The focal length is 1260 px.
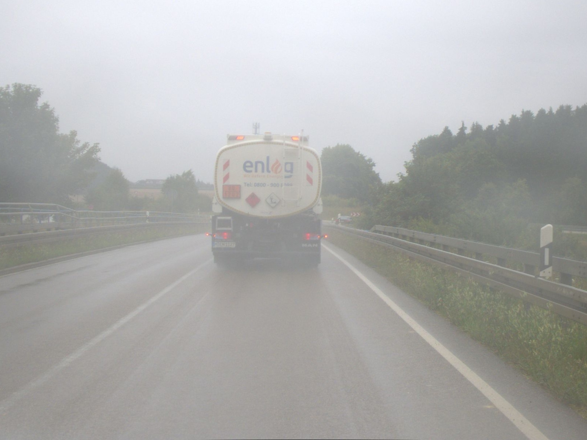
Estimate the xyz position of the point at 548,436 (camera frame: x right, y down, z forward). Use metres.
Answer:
(1.72, 1.45, 8.48)

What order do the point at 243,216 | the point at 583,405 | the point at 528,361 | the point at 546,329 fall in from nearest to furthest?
the point at 583,405
the point at 528,361
the point at 546,329
the point at 243,216

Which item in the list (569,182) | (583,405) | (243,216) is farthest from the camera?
(243,216)

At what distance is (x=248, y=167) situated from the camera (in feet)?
89.8

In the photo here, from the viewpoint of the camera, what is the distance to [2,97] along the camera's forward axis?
199 feet

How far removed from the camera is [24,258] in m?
28.6

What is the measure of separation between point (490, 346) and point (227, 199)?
14.8m

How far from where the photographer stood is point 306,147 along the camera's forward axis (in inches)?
1077

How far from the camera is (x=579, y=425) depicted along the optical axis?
28.1ft

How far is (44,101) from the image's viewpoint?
6109cm

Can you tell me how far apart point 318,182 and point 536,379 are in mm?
16999

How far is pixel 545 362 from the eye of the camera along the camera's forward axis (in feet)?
36.1

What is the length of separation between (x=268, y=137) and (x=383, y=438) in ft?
64.3

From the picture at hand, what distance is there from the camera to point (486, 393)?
9802 millimetres

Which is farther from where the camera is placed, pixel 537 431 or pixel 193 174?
pixel 193 174

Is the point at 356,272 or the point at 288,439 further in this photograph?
the point at 356,272

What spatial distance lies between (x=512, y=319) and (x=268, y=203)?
46.1 feet

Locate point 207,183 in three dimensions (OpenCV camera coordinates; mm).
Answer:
(-1868, -784, 27355)

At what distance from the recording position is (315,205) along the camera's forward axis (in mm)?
27338

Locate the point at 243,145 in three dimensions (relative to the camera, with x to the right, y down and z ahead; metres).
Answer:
(-1.10, -1.62, 27.48)

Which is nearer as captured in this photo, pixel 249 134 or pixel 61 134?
pixel 249 134

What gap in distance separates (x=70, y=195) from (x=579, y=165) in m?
60.5

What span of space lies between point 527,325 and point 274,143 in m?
15.3
